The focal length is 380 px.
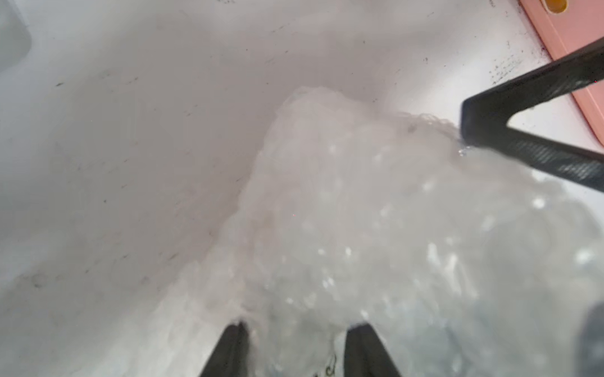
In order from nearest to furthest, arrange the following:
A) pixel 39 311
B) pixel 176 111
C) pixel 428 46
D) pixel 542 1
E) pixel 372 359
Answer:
pixel 372 359 → pixel 39 311 → pixel 176 111 → pixel 428 46 → pixel 542 1

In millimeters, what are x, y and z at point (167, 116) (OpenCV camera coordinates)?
(-53, -27, 145)

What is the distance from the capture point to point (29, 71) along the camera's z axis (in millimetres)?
125

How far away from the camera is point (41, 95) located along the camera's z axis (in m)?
0.126

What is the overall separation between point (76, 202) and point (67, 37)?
2.19 inches

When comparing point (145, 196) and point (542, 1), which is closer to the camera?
point (145, 196)

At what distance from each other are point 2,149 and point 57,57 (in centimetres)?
3.4

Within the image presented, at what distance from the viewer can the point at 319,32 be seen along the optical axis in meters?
0.179

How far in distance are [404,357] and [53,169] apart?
124 mm

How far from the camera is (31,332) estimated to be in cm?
12.5

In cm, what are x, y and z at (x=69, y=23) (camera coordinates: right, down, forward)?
(-8.5, -5.7, 13.0)

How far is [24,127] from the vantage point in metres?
0.124

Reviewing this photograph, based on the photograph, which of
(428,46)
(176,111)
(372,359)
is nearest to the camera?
(372,359)

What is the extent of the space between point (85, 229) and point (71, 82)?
0.049 metres

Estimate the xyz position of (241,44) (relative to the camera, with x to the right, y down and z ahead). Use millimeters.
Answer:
(-27, -60, 160)

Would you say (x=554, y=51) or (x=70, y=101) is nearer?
(x=70, y=101)

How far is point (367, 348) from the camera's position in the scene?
88 millimetres

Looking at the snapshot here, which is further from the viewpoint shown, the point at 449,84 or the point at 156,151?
the point at 449,84

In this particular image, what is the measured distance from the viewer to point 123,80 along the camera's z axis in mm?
138

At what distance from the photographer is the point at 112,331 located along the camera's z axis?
13.6cm

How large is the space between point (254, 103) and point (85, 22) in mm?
70

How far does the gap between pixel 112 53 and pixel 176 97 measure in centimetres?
2.8

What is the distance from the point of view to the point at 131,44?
0.140 m
